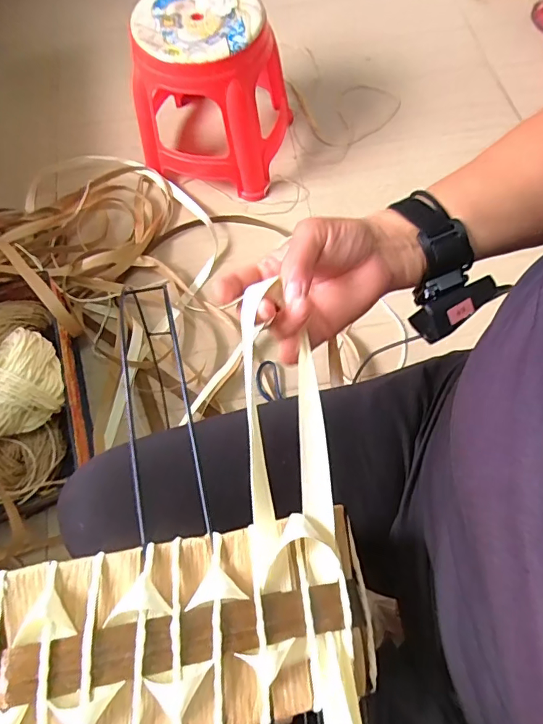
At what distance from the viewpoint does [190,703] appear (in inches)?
10.32

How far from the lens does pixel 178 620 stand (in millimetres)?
273

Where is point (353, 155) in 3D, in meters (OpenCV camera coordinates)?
(0.198, -0.497, 1.070)

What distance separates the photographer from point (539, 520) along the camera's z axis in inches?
7.65

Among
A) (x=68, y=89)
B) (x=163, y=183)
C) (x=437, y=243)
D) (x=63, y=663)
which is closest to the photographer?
(x=63, y=663)

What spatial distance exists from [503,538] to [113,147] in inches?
47.89

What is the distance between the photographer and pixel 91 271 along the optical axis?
933 millimetres

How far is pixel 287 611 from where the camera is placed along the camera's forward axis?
28.5cm

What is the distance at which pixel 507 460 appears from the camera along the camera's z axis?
211mm

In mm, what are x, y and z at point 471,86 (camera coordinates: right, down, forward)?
(512, -707, 1125)

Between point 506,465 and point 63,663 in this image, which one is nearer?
point 506,465

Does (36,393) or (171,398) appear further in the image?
(171,398)

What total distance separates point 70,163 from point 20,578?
3.339 ft

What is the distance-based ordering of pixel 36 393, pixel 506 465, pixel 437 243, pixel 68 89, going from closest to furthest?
pixel 506 465, pixel 437 243, pixel 36 393, pixel 68 89

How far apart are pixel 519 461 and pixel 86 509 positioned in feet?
1.057

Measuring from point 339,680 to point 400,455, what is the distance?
173 millimetres

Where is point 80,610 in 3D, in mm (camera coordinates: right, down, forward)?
(-111, 144, 277)

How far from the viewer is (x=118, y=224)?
42.06 inches

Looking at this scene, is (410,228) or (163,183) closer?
(410,228)

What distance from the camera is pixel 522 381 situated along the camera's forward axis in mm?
214

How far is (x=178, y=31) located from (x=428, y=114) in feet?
2.073

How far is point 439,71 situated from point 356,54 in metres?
0.211

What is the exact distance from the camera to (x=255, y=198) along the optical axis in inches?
41.40
